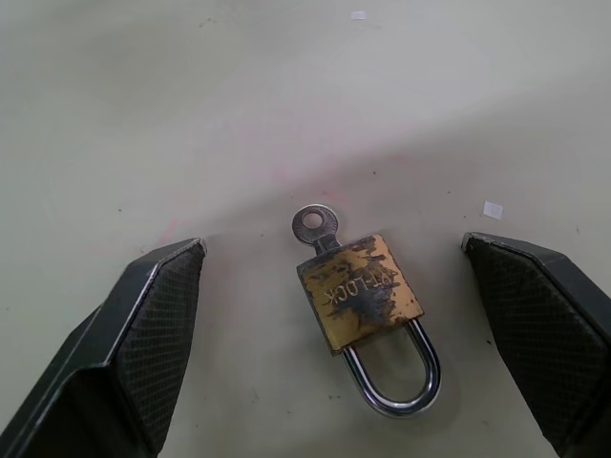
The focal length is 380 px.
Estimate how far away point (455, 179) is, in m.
0.111
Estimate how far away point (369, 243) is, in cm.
9.3
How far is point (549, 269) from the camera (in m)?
0.069
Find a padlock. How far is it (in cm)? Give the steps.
Pixel: (357, 290)
Endpoints: (322, 205), (412, 414)
Size in the image = √((412 - 322)² + (414 - 205)²) = 228 px
True size ≈ 5.7 cm
Depth = focal length · true size / size in the image = 380 · 5.7 / 228 = 9.5 cm
